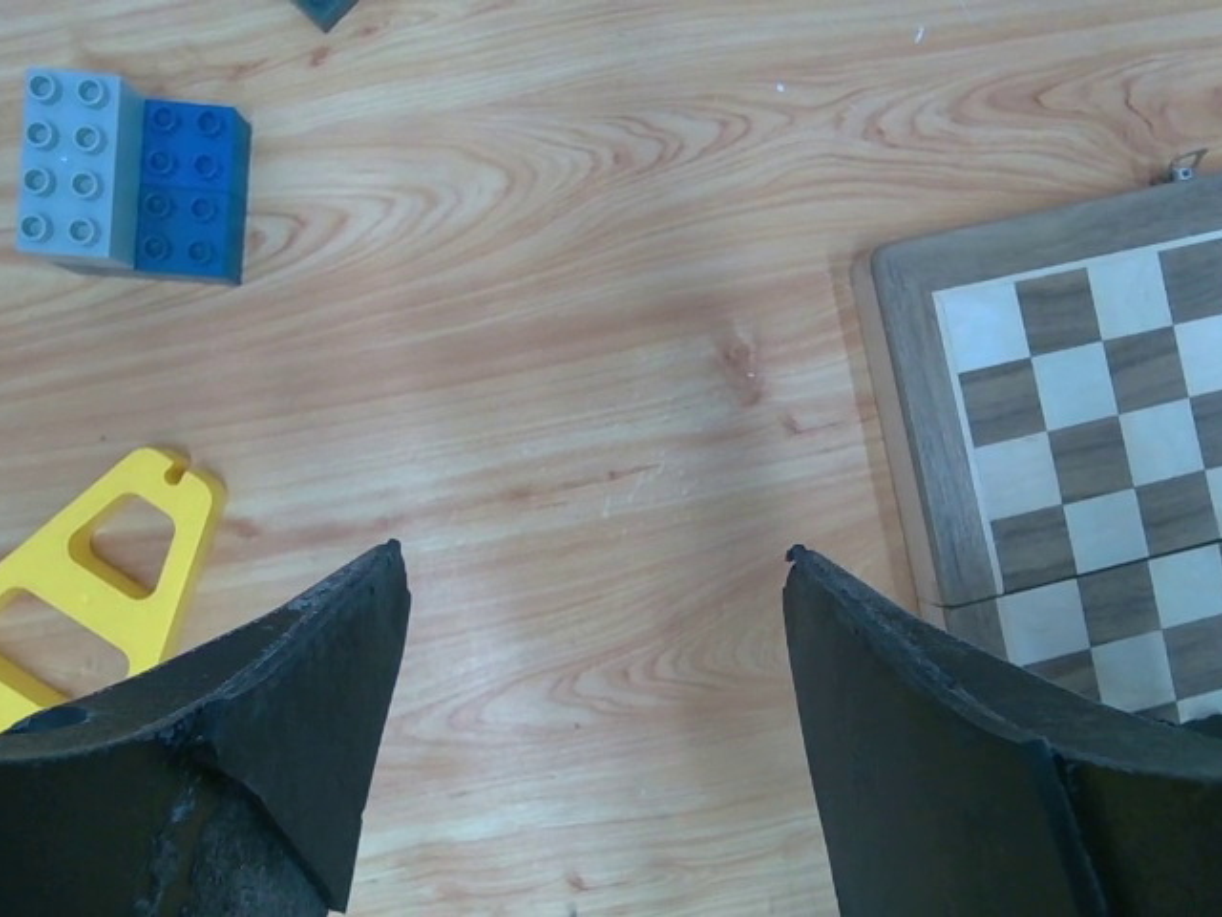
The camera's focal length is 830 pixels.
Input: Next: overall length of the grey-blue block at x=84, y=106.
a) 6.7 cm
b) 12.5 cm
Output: a) 6.7 cm
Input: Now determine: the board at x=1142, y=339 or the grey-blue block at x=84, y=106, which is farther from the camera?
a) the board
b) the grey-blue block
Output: a) the board
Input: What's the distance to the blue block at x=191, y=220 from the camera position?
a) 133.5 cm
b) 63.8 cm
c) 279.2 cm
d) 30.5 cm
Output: d) 30.5 cm
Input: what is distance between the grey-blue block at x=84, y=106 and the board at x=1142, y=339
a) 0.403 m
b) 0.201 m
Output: a) 0.403 m
